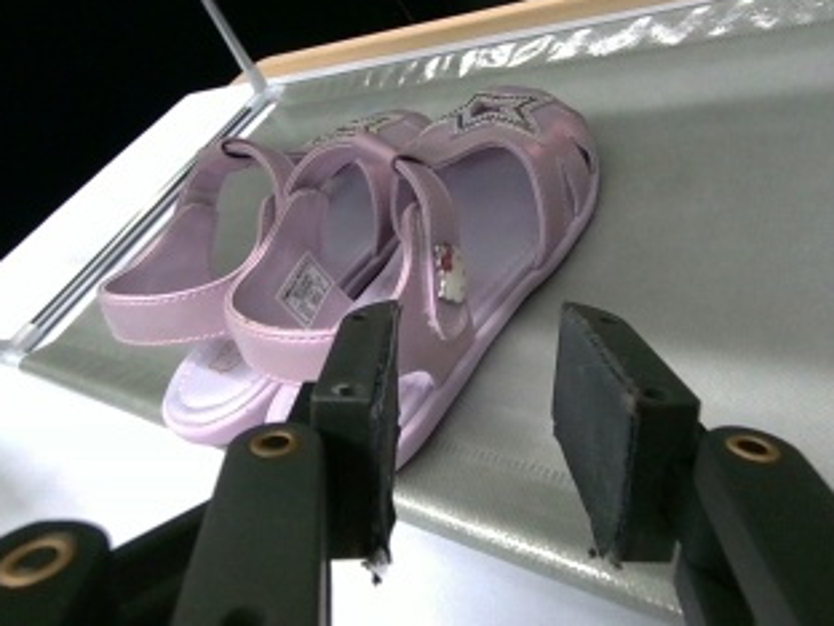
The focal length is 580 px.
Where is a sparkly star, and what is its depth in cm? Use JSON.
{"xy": [495, 108], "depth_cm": 21.0}
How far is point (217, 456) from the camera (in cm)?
21.7
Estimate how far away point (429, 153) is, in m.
0.189
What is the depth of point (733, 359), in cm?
15.5
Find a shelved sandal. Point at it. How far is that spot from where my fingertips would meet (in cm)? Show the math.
Where the fingertips would meet: pixel (467, 338), depth: about 11.2 cm
Shelved sandal: pixel (498, 167), depth: about 25.7 cm
Ahead = object depth - fingertip depth = 25.7 - 11.2 = 14.5 cm
Right of the fingertips: about 2.5 cm
Down from the fingertips: about -6.7 cm
Distance = sqrt(ahead^2 + right^2 + down^2) = sqrt(14.5^2 + 2.5^2 + (-6.7)^2) = 16.2 cm
